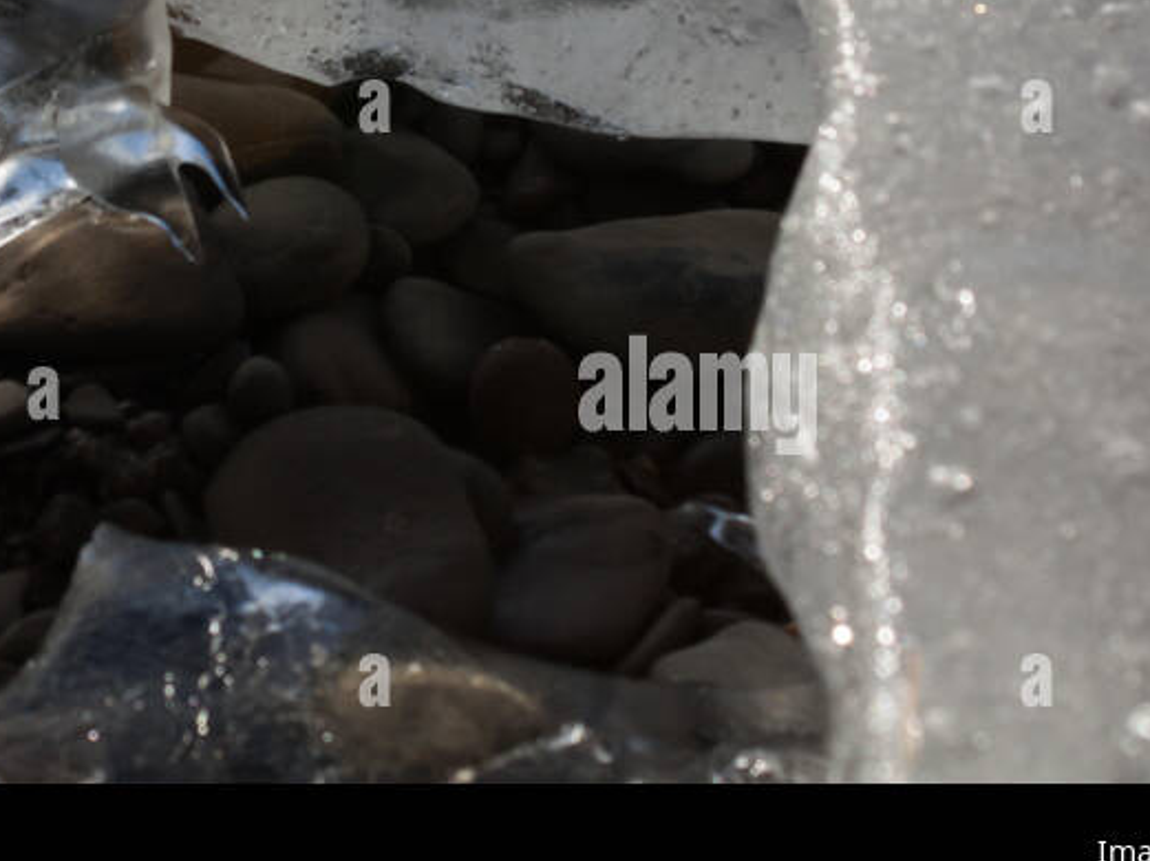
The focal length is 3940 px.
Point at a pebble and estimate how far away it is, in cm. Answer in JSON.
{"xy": [363, 508], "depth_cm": 92.6}
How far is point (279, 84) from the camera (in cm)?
103.8
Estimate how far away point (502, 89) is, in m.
1.03
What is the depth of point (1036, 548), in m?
0.81
